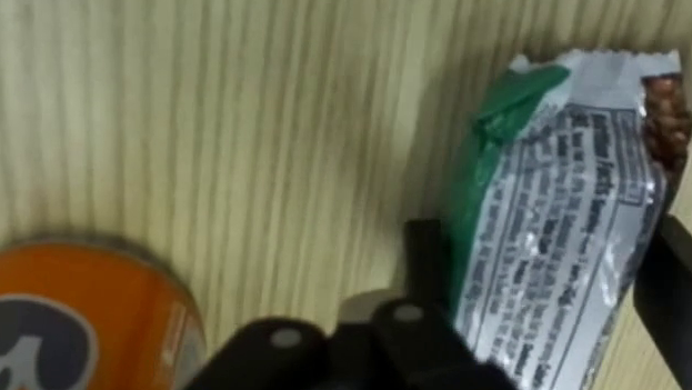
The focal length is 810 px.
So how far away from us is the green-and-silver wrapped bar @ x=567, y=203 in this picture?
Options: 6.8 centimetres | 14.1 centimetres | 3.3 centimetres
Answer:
14.1 centimetres
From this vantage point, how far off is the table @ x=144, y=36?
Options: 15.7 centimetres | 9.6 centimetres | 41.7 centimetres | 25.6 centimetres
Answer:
15.7 centimetres
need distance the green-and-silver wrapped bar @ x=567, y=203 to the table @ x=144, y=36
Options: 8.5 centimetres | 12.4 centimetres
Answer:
8.5 centimetres
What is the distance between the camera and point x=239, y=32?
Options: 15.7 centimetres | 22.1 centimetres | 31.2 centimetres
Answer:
15.7 centimetres
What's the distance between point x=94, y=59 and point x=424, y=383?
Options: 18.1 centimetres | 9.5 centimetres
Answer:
9.5 centimetres
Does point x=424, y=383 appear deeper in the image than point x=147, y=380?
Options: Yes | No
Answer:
No
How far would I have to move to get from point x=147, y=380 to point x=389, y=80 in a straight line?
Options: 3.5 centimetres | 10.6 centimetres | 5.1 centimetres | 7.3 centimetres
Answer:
7.3 centimetres
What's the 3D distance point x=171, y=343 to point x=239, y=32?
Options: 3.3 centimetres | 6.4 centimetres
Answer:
6.4 centimetres
